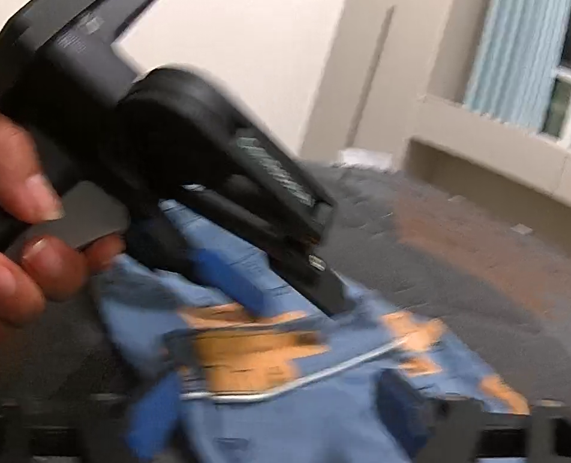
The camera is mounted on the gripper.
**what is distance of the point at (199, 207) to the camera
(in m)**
about 0.166 m

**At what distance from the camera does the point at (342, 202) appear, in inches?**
about 28.0 in

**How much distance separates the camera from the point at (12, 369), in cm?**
about 16.1 cm

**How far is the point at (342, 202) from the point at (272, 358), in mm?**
about 523 mm

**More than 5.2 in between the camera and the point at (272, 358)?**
yes

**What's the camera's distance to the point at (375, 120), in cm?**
about 203.1 cm

